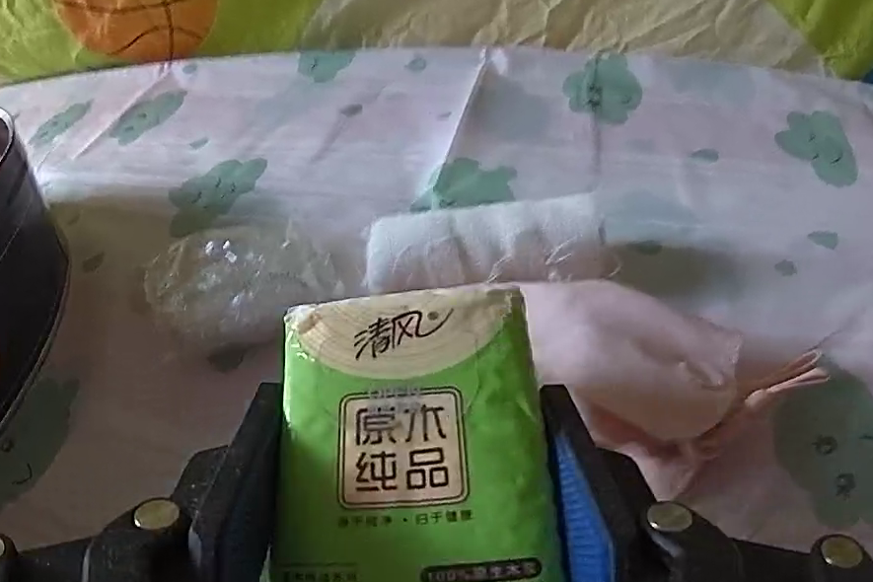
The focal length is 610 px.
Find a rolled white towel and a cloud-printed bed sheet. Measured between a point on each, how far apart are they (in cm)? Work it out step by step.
Rolled white towel: at (486, 245), depth ~ 19.1 cm
Cloud-printed bed sheet: at (846, 195), depth ~ 22.2 cm
Offset in the image plane ~ 17.5 cm
Depth offset = 22.2 - 19.1 = 3.1 cm
Total distance = sqrt(offset in the image plane**2 + depth offset**2) = sqrt(17.5**2 + 3.1**2) = 17.8 cm
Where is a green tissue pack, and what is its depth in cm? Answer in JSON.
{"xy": [414, 462], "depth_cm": 9.6}
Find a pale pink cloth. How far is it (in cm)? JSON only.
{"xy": [649, 363], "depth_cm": 14.3}
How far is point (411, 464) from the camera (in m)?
0.096
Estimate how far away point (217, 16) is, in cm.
39.5
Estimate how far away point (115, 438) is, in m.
0.179
